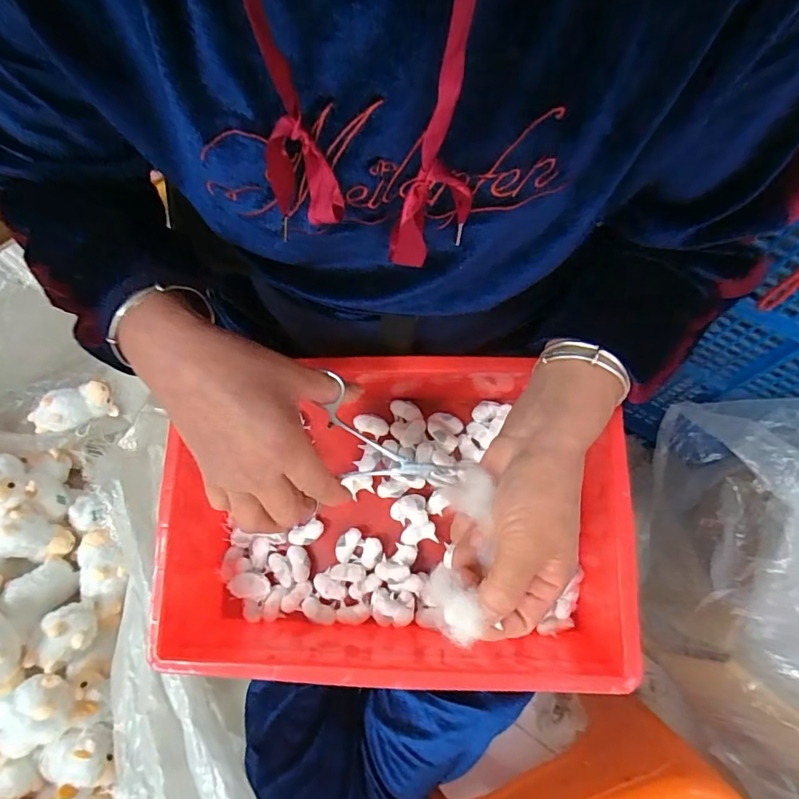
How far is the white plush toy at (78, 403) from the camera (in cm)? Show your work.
Opposite edges: (27, 420), (111, 394)
True size: about 14.4 cm
Size in pixels = sqrt((111 - 27)^2 + (420 - 394)^2) = 88 px
Focal length: about 480 px
Depth = focal length * true size / size in pixels = 480 * 14.4 / 88 = 78.5 cm
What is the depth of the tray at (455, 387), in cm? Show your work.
Opposite edges: (157, 524), (635, 524)
True size: about 41.8 cm
Size in pixels = 635 - 157 = 478 px
Depth = focal length * true size / size in pixels = 480 * 41.8 / 478 = 42.0 cm
